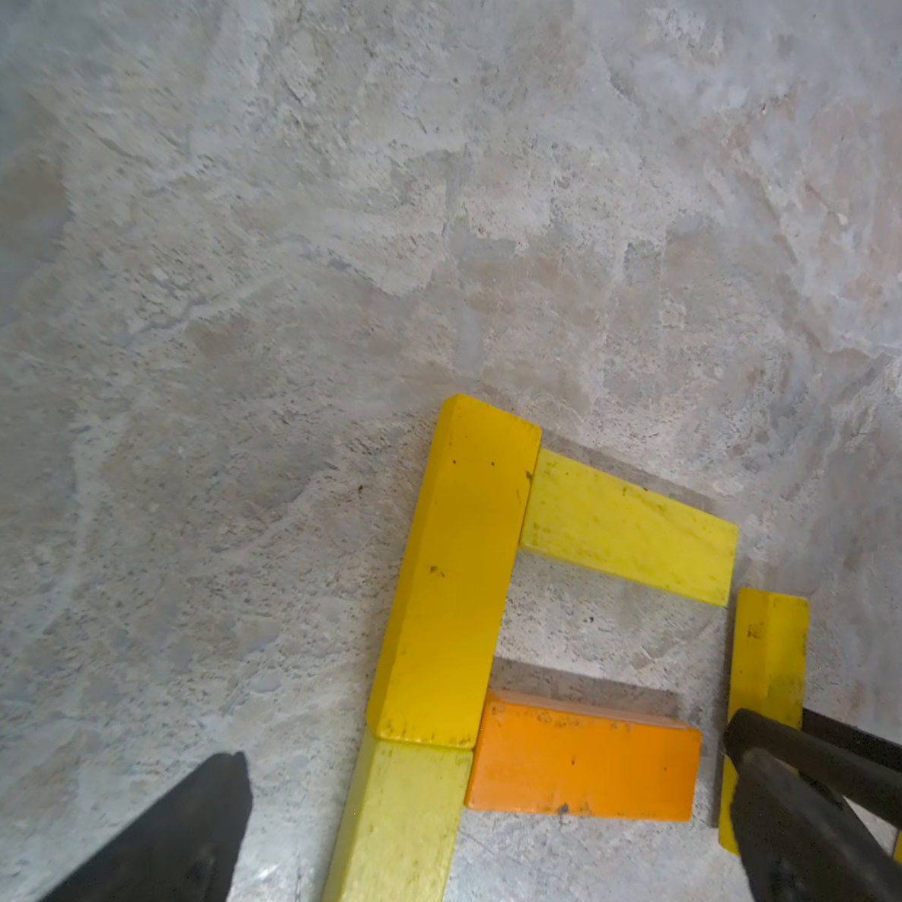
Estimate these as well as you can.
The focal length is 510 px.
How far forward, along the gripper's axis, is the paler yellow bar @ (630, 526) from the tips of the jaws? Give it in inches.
3.1 in

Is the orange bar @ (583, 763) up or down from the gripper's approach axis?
down

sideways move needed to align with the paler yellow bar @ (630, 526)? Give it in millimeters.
45 mm right

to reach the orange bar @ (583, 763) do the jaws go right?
yes

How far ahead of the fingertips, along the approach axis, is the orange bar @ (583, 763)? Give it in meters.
0.038 m

